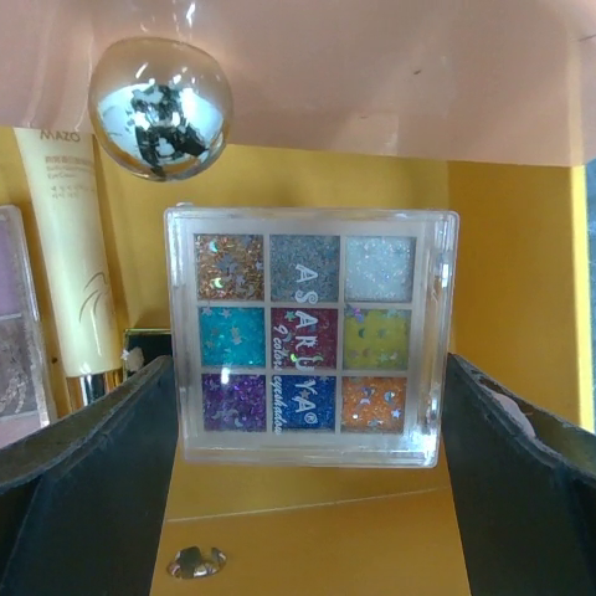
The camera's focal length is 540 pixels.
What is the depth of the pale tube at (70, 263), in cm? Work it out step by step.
True span ≈ 1.9 cm
Opposite edges: (44, 269), (105, 257)
Span in the image = sqrt((105 - 44)^2 + (269 - 257)^2) = 62 px
Depth = focal length * true span / span in the image = 540 * 1.9 / 62 = 16.5 cm
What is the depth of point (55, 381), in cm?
17.9
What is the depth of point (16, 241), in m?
0.18
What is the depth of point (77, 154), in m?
0.18
